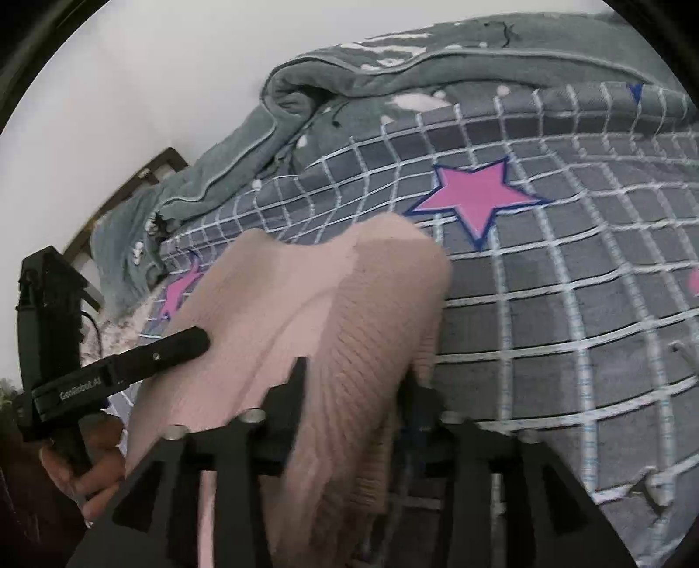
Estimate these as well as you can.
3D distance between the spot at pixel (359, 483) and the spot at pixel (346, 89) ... 39.3 cm
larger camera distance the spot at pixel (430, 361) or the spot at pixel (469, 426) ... the spot at pixel (430, 361)
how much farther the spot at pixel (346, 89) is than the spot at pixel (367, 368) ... 18.1 cm
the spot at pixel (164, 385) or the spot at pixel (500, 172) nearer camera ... the spot at pixel (164, 385)
